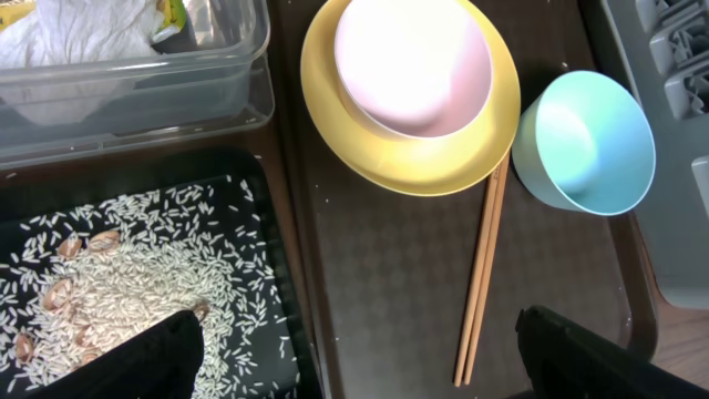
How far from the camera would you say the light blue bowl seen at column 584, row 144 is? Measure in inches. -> The light blue bowl seen at column 584, row 144 sits about 13.1 inches away.
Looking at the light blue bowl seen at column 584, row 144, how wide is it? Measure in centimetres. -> I'd say 11.7 centimetres.
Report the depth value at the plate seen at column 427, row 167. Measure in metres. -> It's roughly 0.294 metres from the lens.
